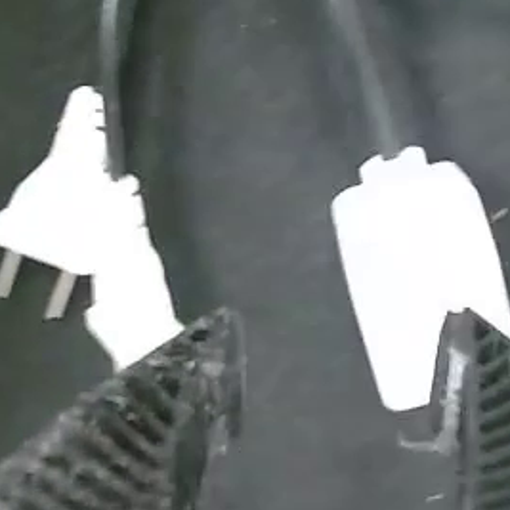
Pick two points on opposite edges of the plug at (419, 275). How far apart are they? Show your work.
Actual size ≈ 3.5 cm
Edge pixels: (349, 295), (497, 254)
Size in pixels = sqrt((497 - 349)^2 + (295 - 254)^2) = 154 px
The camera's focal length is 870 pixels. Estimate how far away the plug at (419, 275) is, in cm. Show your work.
Distance = focal length * actual size / size in pixels = 870 * 3.5 / 154 = 19.8 cm
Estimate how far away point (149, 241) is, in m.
0.203
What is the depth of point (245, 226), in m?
0.202
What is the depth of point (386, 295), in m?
0.189
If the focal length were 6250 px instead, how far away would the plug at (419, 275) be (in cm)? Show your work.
Distance = focal length * actual size / size in pixels = 6250 * 3.5 / 154 = 142.0 cm
